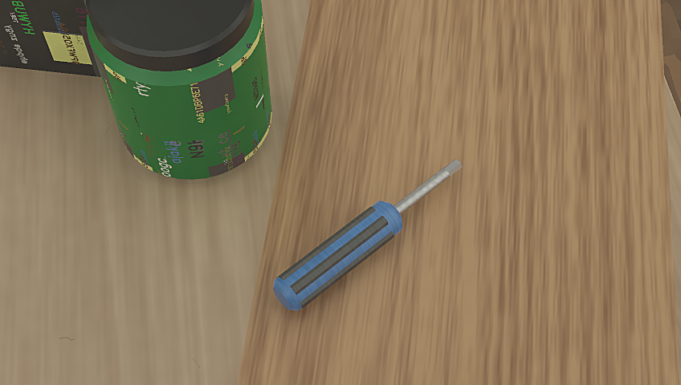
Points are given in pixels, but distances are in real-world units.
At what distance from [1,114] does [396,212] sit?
0.246m

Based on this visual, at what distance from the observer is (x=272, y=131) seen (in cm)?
57.5

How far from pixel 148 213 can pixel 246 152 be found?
0.064 metres

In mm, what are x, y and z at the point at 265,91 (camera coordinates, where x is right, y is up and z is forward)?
(-41, 56, 538)

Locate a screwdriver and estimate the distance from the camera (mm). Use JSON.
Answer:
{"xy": [350, 246], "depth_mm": 511}

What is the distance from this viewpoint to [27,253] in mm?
533

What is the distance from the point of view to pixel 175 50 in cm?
46.2

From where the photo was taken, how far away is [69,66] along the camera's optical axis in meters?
0.589

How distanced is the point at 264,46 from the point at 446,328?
0.581 feet

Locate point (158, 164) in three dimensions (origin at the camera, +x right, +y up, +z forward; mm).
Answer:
(-102, 15, 544)

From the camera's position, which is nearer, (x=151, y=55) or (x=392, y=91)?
(x=151, y=55)

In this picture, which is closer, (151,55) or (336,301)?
(151,55)

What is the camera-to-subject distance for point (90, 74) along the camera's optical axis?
0.594 meters

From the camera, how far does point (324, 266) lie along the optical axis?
1.657 feet

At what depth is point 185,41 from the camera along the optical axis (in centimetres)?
46.5

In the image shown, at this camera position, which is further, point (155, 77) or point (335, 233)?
point (335, 233)

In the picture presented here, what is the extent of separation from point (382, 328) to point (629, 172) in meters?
0.174

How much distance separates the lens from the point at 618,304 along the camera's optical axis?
0.518 meters
